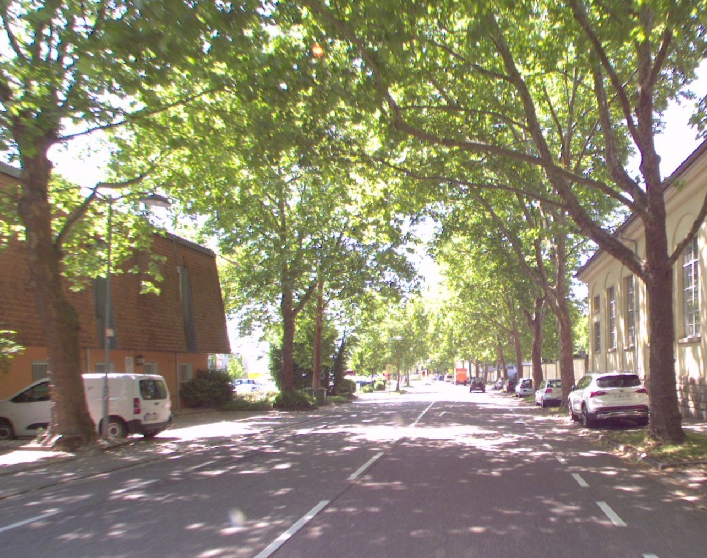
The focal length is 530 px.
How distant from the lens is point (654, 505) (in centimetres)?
527

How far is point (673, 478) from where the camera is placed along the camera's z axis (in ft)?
22.1

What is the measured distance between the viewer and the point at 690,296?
1596cm

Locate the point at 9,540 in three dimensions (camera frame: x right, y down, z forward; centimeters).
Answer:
(-340, 267, 603)

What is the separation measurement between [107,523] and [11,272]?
48.1 feet

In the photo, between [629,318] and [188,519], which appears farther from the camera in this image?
[629,318]

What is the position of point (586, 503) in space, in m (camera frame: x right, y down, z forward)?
(2.77, 2.62, 5.65)

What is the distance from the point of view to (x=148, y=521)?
6.34 meters

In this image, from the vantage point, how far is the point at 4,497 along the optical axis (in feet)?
27.8

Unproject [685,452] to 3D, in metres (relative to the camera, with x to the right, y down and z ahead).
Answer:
(5.89, 2.96, 8.15)

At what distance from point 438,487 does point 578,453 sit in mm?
4292

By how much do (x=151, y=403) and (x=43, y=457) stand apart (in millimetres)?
3106

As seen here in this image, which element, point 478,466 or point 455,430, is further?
point 455,430

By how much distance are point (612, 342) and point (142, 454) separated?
903 inches

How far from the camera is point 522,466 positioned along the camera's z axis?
8.36 metres

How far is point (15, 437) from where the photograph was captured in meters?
15.4

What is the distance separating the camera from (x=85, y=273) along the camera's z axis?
16072 mm

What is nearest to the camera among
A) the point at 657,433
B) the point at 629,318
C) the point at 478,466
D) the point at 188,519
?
the point at 188,519

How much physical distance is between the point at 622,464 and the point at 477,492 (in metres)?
3.38

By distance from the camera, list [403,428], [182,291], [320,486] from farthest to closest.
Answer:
[182,291] → [403,428] → [320,486]

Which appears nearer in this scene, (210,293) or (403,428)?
(403,428)

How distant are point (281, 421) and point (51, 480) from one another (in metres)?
12.0

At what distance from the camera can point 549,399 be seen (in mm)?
24605
